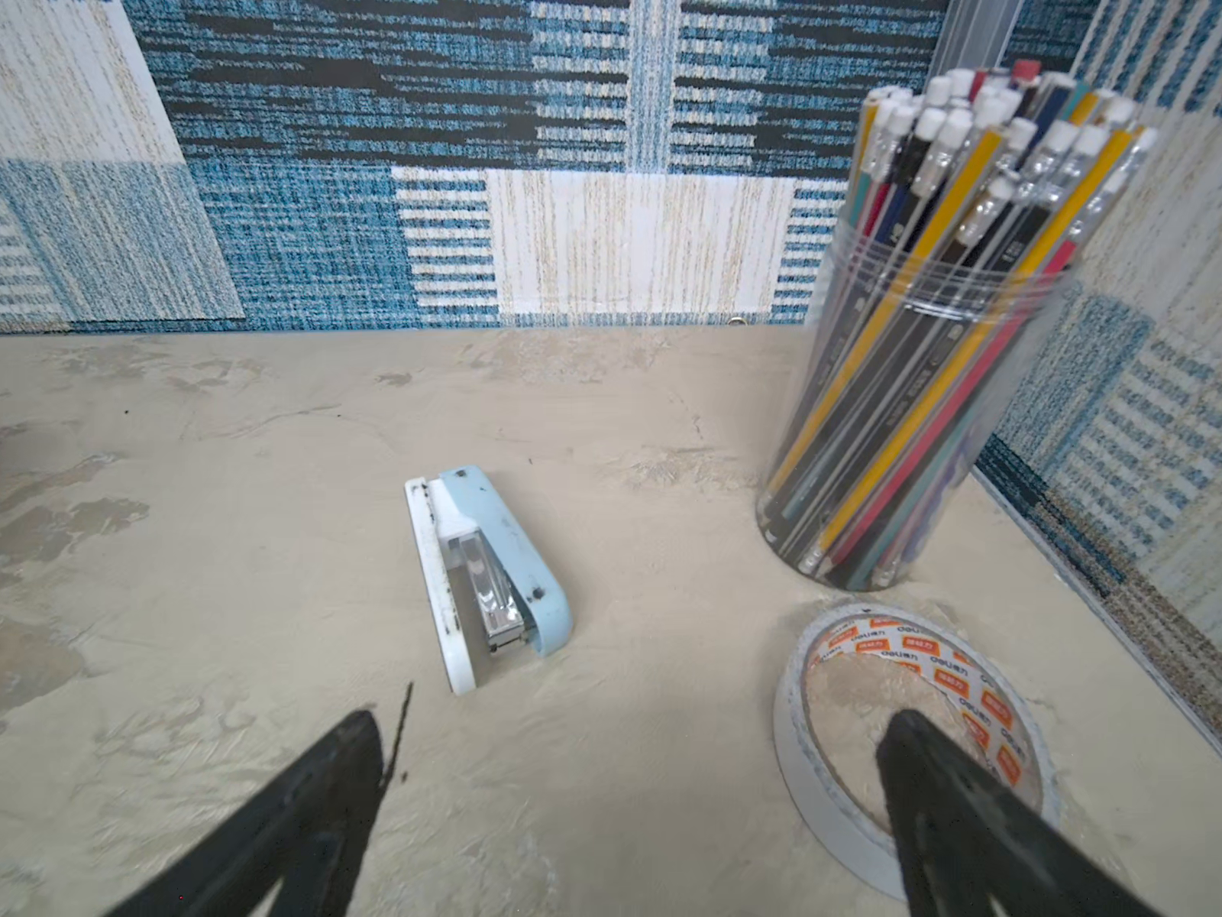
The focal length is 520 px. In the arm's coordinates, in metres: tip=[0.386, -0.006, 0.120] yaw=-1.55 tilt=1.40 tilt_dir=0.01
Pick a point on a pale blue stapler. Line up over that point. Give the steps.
Pale blue stapler: at (467, 533)
Spot straight below the gripper: below the image
Gap right in the image ≈ -0.074 m
Gap up in the image ≈ 0.124 m
Image right, in the arm's axes = (cos(yaw), sin(yaw)) = (cos(-1.55), sin(-1.55)) = (0.021, -1.000)
Image up, in the arm's axes = (-sin(yaw), cos(yaw)) = (1.000, 0.021)
Move = gap right × image right + gap up × image up = -0.074 × (0.021, -1.000) + 0.124 × (1.000, 0.021) = (0.122, 0.077) m
New position = tip + move = (0.386, -0.006) + (0.122, 0.077) = (0.508, 0.071) m
Length of the move = √(0.122² + 0.077²) = 0.144 m
Already lined up (within 0.02 m)? 0.144 ≥ 0.02, so no
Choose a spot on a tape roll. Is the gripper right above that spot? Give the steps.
Tape roll: at (884, 632)
Spot straight below the gripper: below the image
Gap right in the image ≈ 0.110 m
Gap up in the image ≈ 0.090 m
Image right, in the arm's axes = (cos(yaw), sin(yaw)) = (cos(-1.55), sin(-1.55)) = (0.021, -1.000)
Image up, in the arm's axes = (-sin(yaw), cos(yaw)) = (1.000, 0.021)
Move = gap right × image right + gap up × image up = 0.110 × (0.021, -1.000) + 0.090 × (1.000, 0.021) = (0.092, -0.108) m
New position = tip + move = (0.386, -0.006) + (0.092, -0.108) = (0.478, -0.114) m
Length of the move = √(0.092² + (-0.108)²) = 0.142 m
Lined up (within 0.02 m)? 0.142 ≥ 0.02, so no
